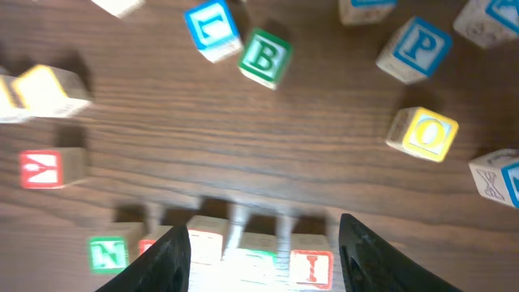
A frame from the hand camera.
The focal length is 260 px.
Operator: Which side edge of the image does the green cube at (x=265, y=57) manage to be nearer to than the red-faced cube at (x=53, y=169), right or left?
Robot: Right.
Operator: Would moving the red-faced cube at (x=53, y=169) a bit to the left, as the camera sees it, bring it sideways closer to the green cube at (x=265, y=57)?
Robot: No.
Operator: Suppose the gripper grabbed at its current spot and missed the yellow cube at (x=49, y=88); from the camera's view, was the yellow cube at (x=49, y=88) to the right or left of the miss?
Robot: Left.
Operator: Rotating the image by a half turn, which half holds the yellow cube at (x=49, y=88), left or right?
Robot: Right.
